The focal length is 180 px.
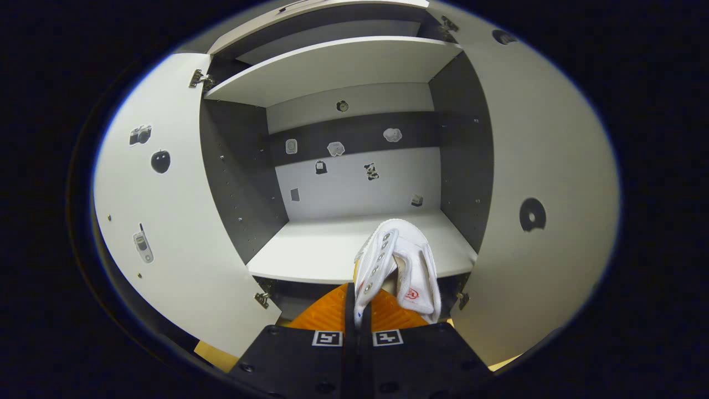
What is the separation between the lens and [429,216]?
1.514ft

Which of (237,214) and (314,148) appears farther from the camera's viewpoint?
(314,148)

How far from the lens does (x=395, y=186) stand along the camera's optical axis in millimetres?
498

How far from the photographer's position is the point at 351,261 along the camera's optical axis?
327 millimetres

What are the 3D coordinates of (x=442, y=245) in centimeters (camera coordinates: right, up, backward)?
(18.0, -9.6, -32.7)

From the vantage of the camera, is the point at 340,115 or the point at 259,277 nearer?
the point at 259,277

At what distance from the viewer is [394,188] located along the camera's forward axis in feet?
1.642

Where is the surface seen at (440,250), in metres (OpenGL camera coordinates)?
(0.169, -0.104, -0.310)

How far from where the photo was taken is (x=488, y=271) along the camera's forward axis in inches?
7.70

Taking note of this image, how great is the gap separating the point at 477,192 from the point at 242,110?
1.849ft

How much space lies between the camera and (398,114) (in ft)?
1.356

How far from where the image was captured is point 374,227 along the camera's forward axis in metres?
0.450

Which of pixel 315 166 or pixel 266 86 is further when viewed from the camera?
pixel 315 166

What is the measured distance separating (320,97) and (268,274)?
0.523 meters

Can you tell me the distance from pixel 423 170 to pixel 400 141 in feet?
0.379

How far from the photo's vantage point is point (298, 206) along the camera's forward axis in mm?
560

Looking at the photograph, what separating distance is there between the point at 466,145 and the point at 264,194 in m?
0.499
